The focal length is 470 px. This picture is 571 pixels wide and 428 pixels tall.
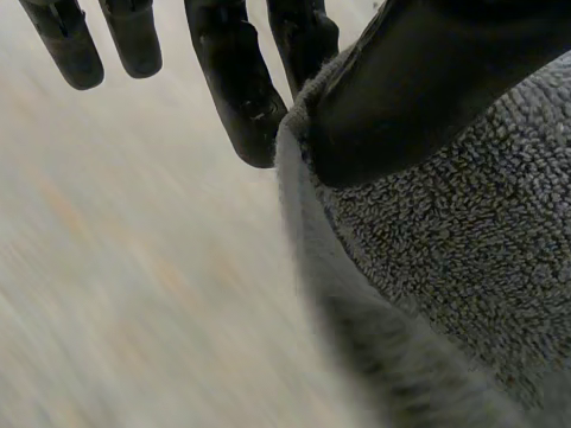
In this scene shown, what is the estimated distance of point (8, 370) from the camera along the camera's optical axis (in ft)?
1.720

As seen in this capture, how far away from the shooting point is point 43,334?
53.2 centimetres

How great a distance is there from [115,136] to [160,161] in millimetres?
65

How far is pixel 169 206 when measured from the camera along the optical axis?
56.4cm

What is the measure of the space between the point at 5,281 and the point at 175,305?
200 millimetres

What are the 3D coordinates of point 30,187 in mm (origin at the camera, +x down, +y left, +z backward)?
(-32, 308, -555)

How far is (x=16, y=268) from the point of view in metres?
0.541

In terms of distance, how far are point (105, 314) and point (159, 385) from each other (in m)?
0.104

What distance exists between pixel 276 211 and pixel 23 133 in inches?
12.82

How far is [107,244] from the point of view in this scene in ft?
1.813

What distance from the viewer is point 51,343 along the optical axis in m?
0.532

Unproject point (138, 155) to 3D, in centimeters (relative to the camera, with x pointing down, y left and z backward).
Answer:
(-7.2, 18.2, -57.1)

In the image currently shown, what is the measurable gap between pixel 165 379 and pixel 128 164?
26.0 centimetres

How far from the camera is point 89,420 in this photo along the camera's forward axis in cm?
52.2

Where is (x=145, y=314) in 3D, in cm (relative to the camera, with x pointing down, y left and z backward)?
(11.8, 16.4, -54.3)

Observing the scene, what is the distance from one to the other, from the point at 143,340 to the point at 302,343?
185 mm

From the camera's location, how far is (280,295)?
1.825 ft

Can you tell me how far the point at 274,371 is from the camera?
542 mm
